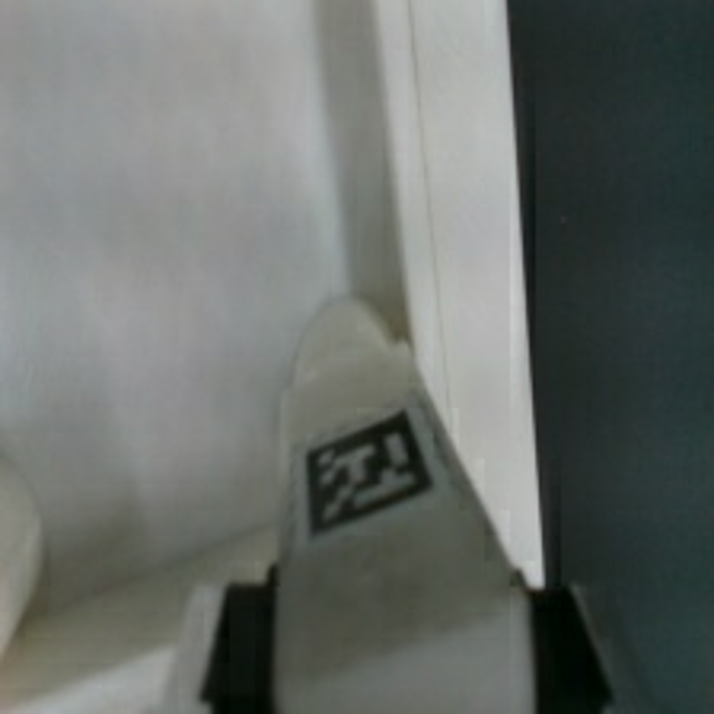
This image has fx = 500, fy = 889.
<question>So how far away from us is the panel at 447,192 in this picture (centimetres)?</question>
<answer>12.0</answer>
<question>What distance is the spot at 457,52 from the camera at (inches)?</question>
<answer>4.5</answer>
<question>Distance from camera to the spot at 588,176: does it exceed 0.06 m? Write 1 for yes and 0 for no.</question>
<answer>1</answer>
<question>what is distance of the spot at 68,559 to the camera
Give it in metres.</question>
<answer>0.160</answer>
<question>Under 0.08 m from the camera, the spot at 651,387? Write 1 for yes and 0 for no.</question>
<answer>0</answer>
